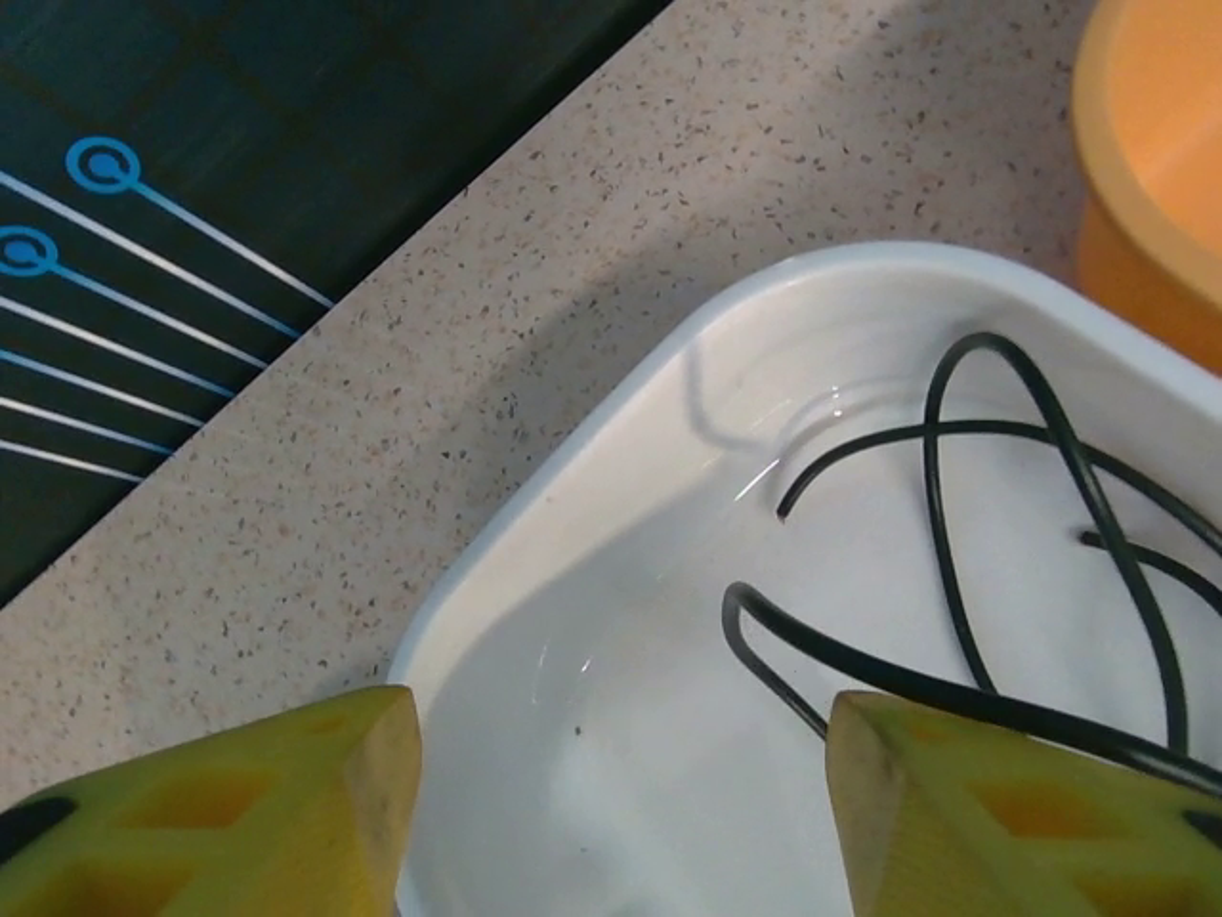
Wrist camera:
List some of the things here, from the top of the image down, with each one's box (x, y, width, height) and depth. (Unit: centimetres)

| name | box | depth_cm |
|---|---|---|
| orange plastic container | [1073, 0, 149, 374] | 14.0 |
| white plastic tray | [391, 243, 831, 674] | 19.3 |
| black cable | [922, 332, 266, 421] | 14.8 |
| black cable | [1077, 531, 145, 86] | 14.7 |
| black cable | [722, 613, 107, 126] | 18.6 |

